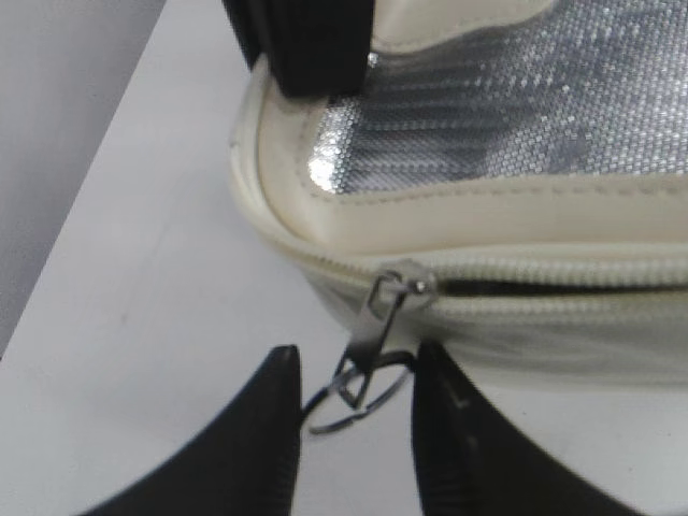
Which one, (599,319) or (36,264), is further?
(36,264)

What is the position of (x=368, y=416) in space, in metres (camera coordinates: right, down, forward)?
(0.011, 0.077, 0.232)

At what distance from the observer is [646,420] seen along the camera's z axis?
193 millimetres

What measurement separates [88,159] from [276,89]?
1.143ft

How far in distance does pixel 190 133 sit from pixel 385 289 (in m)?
0.278

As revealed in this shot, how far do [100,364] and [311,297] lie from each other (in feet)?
0.444

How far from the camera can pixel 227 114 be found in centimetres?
34.8

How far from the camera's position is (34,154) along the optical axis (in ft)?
1.322

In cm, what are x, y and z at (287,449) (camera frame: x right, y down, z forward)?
(-1.0, 3.9, 9.9)

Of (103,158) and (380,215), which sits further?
(103,158)

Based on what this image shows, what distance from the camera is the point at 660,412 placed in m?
0.192

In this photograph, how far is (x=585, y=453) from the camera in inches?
7.73

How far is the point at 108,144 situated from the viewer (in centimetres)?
38.0

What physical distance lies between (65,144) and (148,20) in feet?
0.418

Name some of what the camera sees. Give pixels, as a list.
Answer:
- zipper (559,282)
- silver slider (400,288)

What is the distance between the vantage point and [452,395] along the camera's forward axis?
93 mm

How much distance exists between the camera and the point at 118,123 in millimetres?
386
